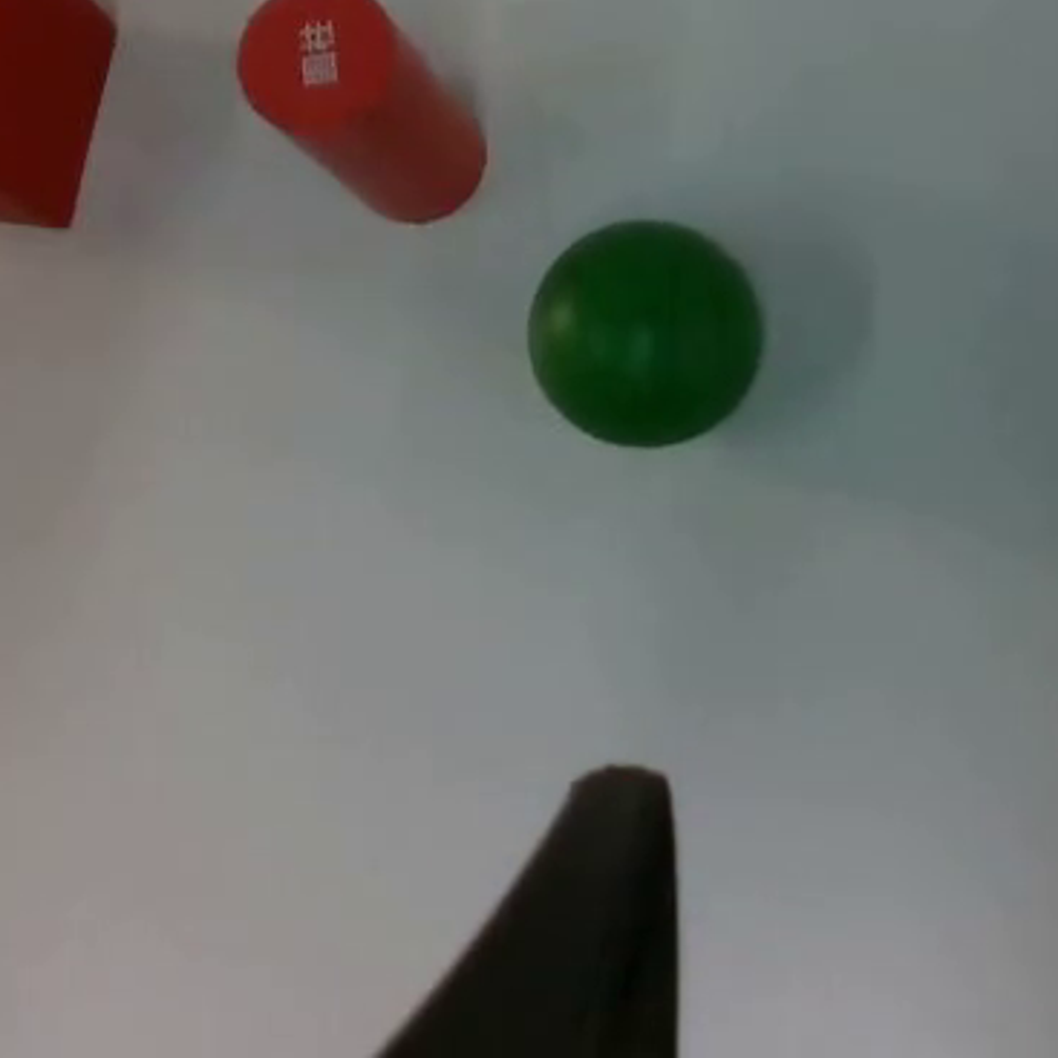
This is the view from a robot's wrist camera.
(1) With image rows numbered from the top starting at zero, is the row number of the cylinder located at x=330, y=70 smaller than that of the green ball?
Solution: yes
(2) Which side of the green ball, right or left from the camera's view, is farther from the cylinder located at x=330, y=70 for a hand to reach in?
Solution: right
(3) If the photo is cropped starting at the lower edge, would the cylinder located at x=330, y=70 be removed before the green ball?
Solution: no
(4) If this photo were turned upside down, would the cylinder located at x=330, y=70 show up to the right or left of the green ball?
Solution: right
